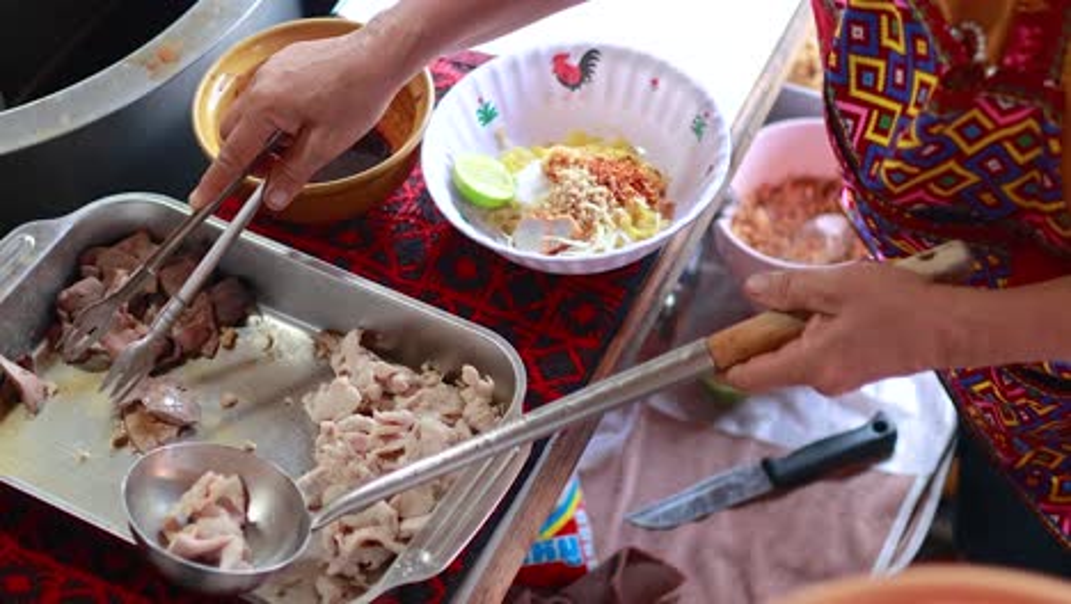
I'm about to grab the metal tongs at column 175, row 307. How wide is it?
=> 34 mm
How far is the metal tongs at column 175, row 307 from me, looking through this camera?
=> 999 mm
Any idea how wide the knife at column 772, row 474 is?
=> 26 mm
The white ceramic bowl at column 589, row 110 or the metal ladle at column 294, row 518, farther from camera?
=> the white ceramic bowl
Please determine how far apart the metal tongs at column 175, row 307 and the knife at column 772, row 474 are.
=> 557 mm
